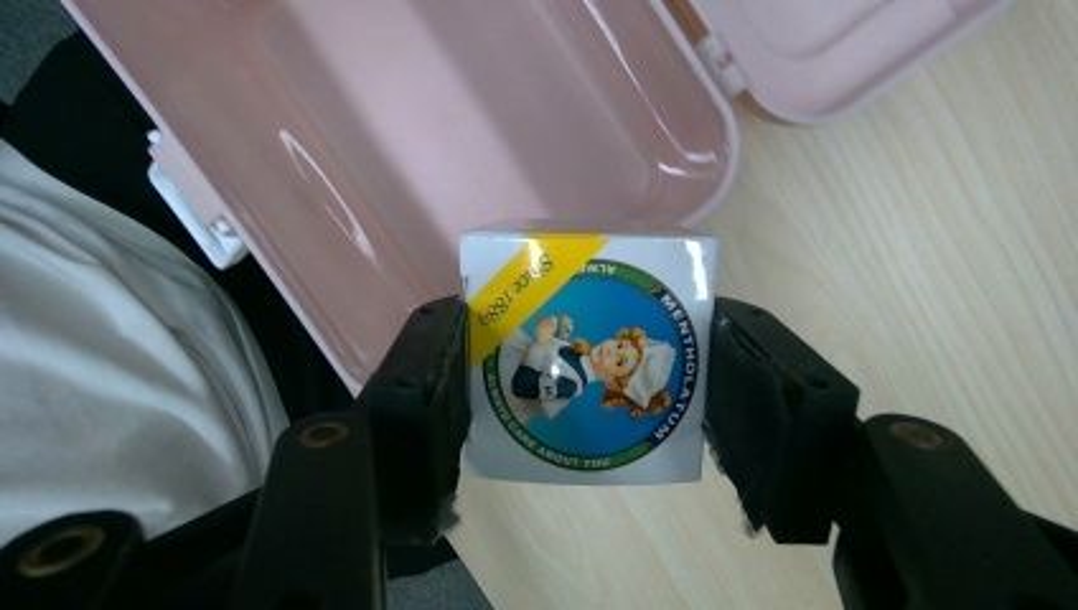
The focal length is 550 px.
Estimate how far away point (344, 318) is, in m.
0.23
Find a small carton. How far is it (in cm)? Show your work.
Location: (588, 298)
Endpoints: (588, 232), (588, 484)
Apparent span = 484 - 232 = 252 px
True span ≈ 3.9 cm
Distance from the camera = focal length * true span / apparent span = 550 * 3.9 / 252 = 8.5 cm
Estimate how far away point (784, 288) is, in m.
0.30
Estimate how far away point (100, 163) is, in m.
0.38
